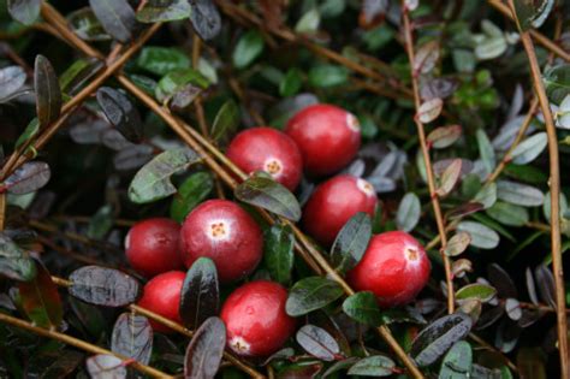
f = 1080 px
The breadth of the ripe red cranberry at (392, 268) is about 1.5 cm.
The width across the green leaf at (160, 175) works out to 0.8 cm.
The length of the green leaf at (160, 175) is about 1.5 cm.
